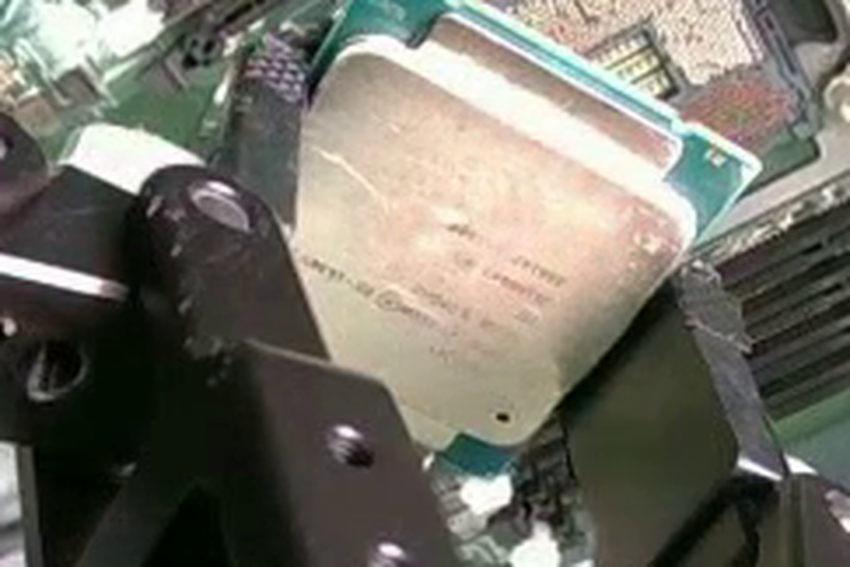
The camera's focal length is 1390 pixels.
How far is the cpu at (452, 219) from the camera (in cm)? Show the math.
Actual size ≈ 4.2 cm
Edges: (303, 133), (627, 320)
Apparent size = √((627 − 303)² + (320 − 133)²) = 374 px
Distance from the camera = focal length × actual size / apparent size = 1390 × 4.2 / 374 = 15.6 cm
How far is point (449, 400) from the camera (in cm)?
16.2
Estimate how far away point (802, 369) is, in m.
0.277
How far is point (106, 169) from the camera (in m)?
0.126
